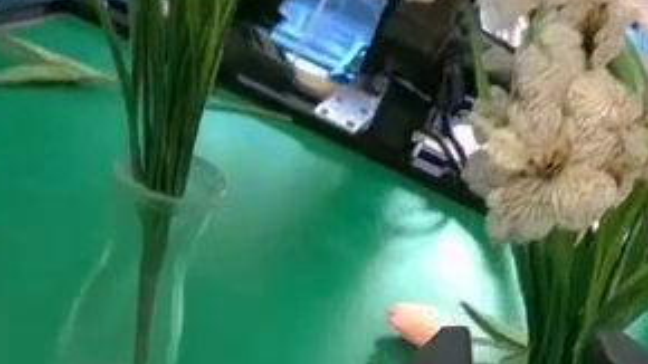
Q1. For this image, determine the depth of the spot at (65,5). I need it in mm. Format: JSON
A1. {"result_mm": 857}

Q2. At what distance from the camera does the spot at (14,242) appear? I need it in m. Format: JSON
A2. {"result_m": 0.494}

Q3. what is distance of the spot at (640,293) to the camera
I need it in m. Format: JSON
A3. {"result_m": 0.211}

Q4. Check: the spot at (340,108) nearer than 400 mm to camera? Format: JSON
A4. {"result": false}

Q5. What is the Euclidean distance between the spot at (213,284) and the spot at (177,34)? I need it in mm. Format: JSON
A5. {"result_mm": 257}

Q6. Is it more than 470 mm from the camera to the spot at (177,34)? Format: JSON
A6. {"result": false}

